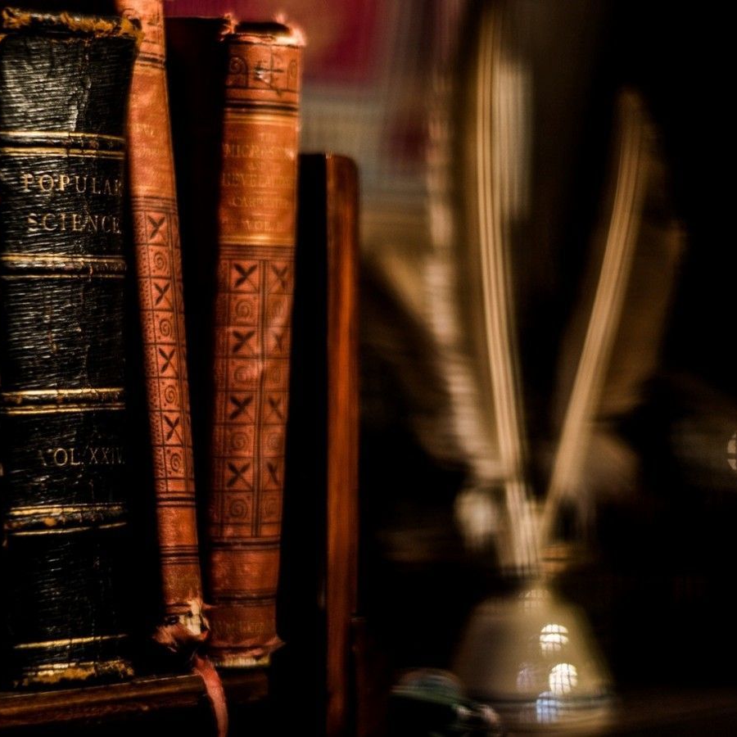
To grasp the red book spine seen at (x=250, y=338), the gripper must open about 0.027 metres.
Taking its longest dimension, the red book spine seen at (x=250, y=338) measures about 0.236 metres.
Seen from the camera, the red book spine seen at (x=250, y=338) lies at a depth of 0.741 metres.
